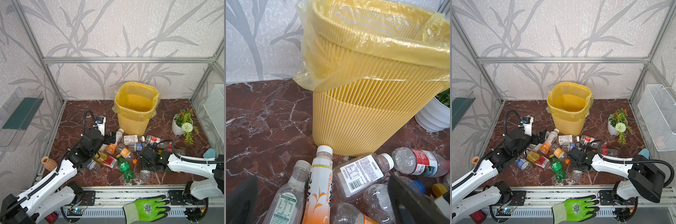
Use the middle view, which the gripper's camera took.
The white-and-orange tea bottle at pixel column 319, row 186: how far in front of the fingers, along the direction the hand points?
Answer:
The white-and-orange tea bottle at pixel column 319, row 186 is 10.7 centimetres ahead.
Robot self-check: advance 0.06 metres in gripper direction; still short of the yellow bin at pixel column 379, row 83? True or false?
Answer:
True.
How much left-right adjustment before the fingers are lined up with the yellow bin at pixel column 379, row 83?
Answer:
7.8 centimetres right.
